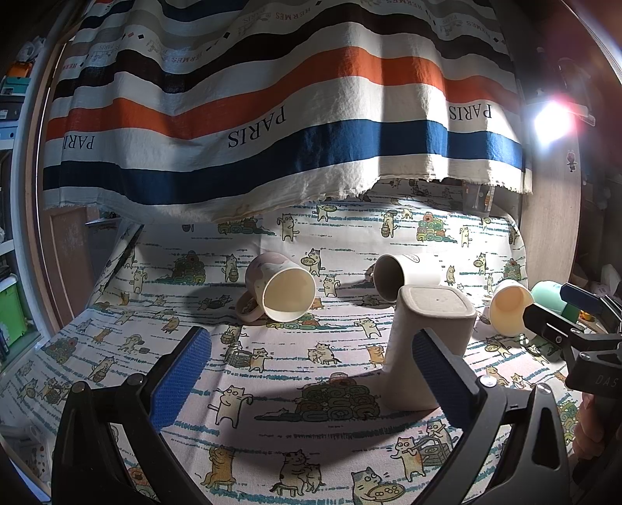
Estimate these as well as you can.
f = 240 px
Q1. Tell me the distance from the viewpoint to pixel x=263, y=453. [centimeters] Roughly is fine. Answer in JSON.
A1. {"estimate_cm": 14}

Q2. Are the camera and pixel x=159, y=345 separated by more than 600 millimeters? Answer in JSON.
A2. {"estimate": false}

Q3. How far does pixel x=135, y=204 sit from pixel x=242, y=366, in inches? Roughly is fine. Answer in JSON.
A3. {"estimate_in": 13}

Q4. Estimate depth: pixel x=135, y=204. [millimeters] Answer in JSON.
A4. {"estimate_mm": 337}

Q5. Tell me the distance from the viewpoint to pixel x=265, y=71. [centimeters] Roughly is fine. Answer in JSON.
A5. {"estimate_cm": 34}

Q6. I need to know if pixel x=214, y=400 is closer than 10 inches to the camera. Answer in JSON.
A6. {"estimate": true}

